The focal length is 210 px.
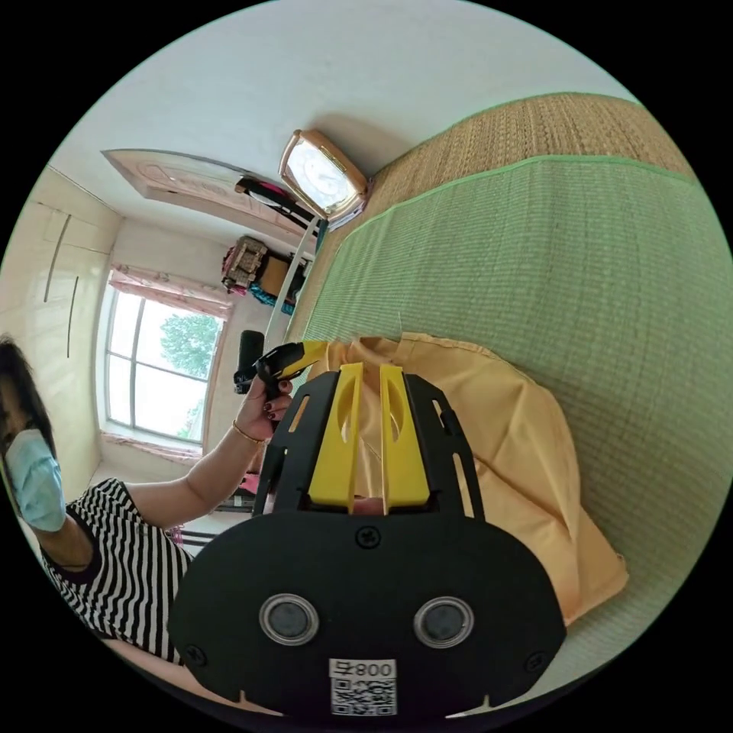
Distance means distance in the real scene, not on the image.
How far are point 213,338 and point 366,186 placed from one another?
9.498 ft

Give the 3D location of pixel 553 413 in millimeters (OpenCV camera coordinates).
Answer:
(146, 31, 130)

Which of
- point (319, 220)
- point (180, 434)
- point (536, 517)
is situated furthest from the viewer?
point (180, 434)

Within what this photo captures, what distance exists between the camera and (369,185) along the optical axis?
1.891 feet

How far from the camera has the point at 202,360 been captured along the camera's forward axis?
99.69 inches

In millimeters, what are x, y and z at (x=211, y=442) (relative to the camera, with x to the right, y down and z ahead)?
(-2547, 1116, 2825)

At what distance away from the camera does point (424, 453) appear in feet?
0.236

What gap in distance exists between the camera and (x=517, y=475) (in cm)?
13.6

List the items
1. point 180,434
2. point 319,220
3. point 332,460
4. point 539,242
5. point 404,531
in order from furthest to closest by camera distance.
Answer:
point 180,434 → point 319,220 → point 539,242 → point 332,460 → point 404,531

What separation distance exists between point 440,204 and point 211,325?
312.9 cm

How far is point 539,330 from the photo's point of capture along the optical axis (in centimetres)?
15.8

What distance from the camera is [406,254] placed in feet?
1.153

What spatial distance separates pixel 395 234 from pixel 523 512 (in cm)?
49.3

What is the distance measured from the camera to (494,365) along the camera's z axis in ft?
0.587

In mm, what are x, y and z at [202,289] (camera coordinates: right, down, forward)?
(-2088, -1054, 2107)

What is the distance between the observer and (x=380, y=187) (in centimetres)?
53.6

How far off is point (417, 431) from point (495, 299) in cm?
19.8

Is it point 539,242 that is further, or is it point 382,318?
point 382,318

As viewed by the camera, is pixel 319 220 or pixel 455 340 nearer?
pixel 455 340

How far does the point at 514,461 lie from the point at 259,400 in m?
0.312

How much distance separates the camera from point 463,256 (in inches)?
9.71

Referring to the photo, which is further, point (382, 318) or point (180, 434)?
point (180, 434)

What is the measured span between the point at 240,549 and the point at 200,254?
10.735 ft
